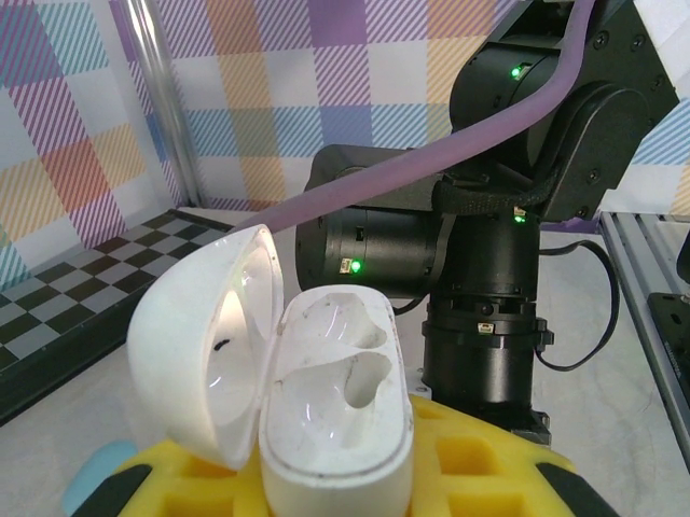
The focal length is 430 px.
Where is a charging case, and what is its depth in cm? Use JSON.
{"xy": [334, 431], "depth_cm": 5.4}
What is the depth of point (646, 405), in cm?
34.5
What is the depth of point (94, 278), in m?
0.526
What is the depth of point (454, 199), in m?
0.181
